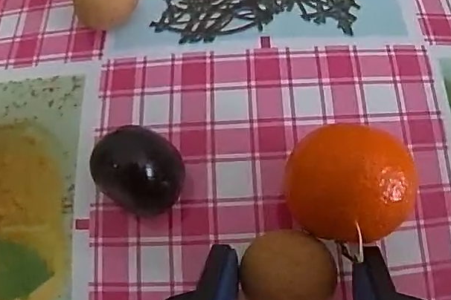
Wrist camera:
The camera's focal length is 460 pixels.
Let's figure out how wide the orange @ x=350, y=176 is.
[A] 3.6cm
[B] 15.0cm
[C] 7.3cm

A

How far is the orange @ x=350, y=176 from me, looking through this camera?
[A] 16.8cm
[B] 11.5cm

B

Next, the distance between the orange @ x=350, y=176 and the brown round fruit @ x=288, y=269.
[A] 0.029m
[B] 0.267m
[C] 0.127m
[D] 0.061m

A

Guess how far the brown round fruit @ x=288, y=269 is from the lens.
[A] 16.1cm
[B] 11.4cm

B

